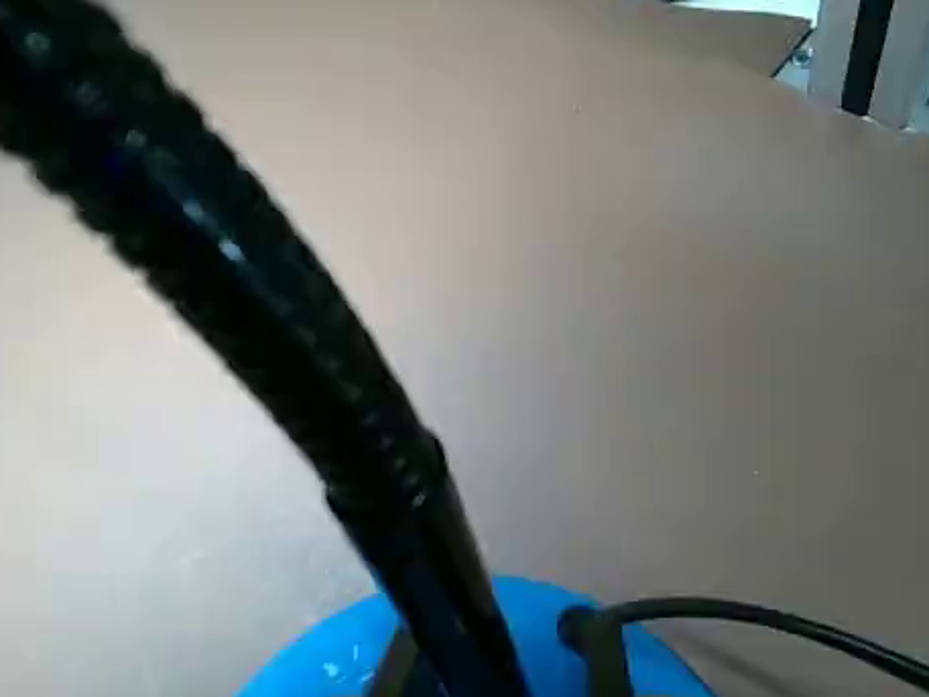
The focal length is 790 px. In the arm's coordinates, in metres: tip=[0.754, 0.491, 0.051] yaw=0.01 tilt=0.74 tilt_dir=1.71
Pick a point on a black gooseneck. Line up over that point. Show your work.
Black gooseneck: pixel (440, 567)
Where the gripper would land: (516, 652)
Error right in the image ≈ 0.006 m, after correcting for the viewing angle (in raw pixels, the point is left of the landing spot)
Error up in the image ≈ -0.014 m, after correcting for the viewing angle (in raw pixels, the point is above the landing spot)
Image right, in the arm's axes = (cos(yaw), sin(yaw)) = (cos(0.01), sin(0.01)) = (1.000, 0.010)
Image up, in the arm's axes = (-sin(yaw), cos(yaw)) = (-0.010, 1.000)
Move = error right × image right + error up × image up = 0.006 × (1.000, 0.010) + (-0.014) × (-0.010, 1.000) = (0.006, -0.014) m
Target = tip + move = (0.754, 0.491) + (0.006, -0.014) = (0.760, 0.477) m
Distance to move = √(0.006² + (-0.014)²) = 0.015 m
Lined up already (within 0.02 m)? 0.015 < 0.02, so yes
